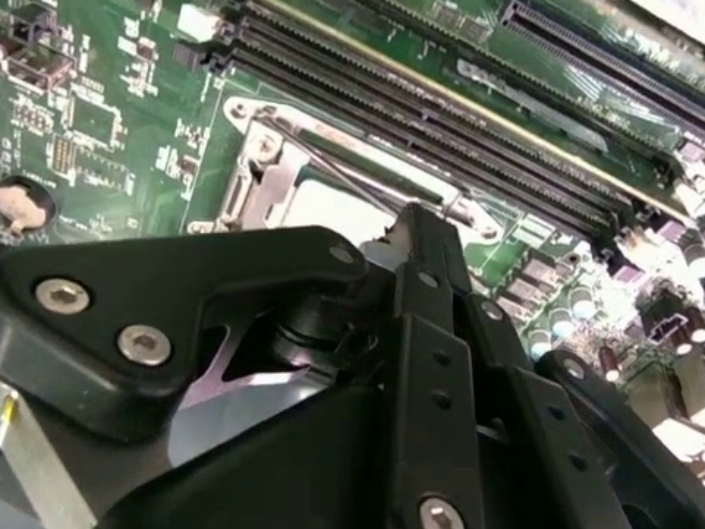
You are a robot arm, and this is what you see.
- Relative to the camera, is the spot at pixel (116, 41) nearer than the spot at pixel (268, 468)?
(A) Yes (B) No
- B
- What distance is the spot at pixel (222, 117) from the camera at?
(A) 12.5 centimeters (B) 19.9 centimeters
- B
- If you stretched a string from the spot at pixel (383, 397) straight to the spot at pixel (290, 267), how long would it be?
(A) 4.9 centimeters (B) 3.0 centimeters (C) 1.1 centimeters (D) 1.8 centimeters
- B
